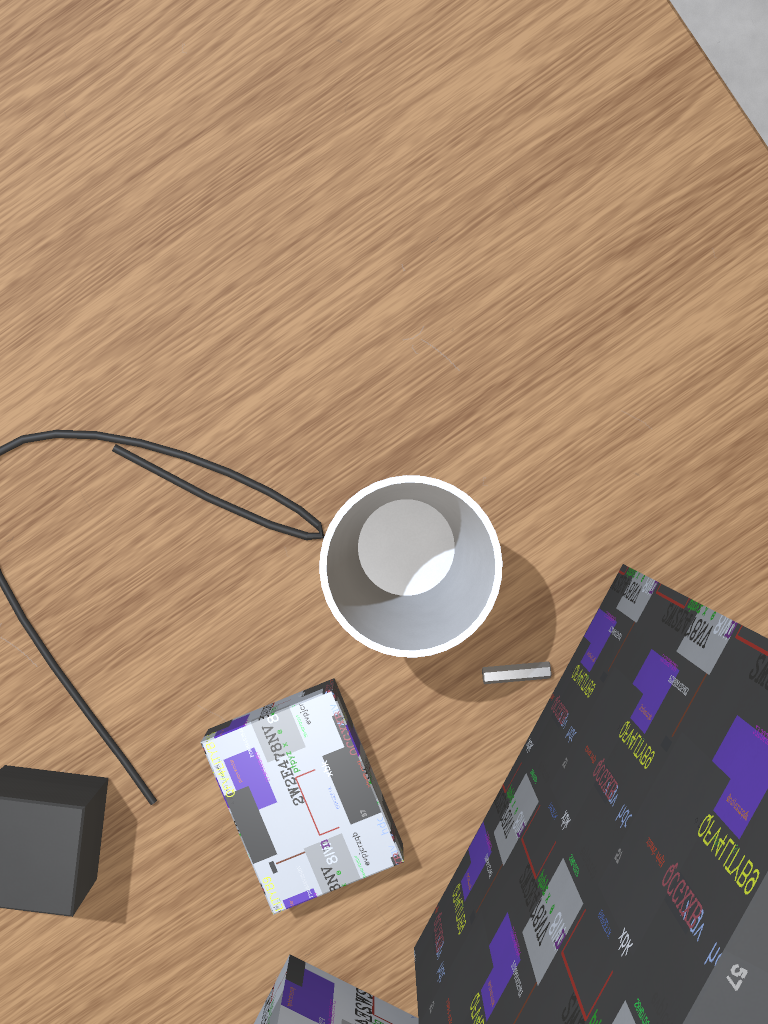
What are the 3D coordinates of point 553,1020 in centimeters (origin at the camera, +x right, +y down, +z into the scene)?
(5.4, 16.1, 40.1)

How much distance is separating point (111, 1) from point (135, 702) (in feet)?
1.122

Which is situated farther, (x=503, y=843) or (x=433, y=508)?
(x=433, y=508)

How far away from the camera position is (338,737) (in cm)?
60.1

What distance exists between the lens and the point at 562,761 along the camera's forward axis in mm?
547

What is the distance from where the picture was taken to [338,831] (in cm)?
60.4

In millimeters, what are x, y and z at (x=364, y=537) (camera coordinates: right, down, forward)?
(-10, 13, 621)

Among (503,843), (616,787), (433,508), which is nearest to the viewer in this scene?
(616,787)

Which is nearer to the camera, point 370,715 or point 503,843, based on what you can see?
point 503,843

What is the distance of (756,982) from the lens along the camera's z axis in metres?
0.314

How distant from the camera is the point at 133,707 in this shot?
0.630m

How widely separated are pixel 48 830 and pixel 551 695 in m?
0.248

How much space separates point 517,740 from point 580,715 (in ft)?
0.265

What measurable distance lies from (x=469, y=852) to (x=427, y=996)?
0.082 metres

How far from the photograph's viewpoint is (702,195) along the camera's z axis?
0.616 metres

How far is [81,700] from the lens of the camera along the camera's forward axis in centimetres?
62.6

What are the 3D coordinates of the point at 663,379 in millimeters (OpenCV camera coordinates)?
(137, -65, 621)

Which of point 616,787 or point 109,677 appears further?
point 109,677

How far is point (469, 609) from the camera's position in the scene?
1.798 ft

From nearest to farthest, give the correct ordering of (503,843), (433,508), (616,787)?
(616,787)
(503,843)
(433,508)

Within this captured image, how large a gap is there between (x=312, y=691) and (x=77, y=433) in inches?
6.71

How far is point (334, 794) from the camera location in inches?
23.74

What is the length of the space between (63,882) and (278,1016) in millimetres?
116
